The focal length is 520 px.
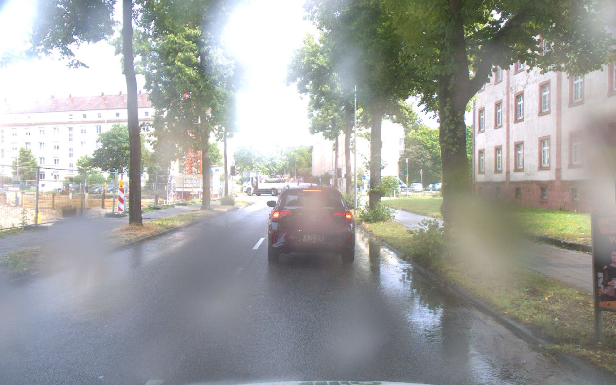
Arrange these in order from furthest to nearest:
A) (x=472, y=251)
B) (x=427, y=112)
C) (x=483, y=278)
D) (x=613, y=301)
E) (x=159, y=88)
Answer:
(x=159, y=88) > (x=427, y=112) > (x=472, y=251) > (x=483, y=278) > (x=613, y=301)

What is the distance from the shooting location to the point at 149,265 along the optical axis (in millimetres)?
10428

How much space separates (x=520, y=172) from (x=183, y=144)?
23102 mm

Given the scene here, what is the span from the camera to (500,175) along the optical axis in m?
39.9

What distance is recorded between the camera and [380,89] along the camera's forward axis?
69.1 ft

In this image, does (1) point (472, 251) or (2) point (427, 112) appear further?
(2) point (427, 112)

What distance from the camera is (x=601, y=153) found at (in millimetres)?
26567

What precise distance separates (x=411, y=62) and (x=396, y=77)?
10266mm

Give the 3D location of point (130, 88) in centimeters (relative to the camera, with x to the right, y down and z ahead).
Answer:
(-580, -305, 1644)

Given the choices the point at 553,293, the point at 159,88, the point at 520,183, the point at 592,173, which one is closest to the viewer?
the point at 553,293

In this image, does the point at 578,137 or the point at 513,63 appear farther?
the point at 578,137

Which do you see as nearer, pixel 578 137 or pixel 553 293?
pixel 553 293

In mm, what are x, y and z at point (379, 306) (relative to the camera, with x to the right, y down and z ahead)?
(1231, 2089, 9657)

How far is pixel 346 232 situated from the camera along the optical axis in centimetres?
991

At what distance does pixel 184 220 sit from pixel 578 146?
71.4 ft

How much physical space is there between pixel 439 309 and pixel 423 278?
66 centimetres

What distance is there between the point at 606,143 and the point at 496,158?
14571 mm

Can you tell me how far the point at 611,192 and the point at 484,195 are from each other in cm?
1732

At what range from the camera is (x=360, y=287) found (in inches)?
314

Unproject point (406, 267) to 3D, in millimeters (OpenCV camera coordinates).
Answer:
(1781, 1406, 9855)

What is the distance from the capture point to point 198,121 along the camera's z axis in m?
28.0

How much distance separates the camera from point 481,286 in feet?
24.7

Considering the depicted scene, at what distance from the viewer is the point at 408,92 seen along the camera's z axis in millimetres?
21458
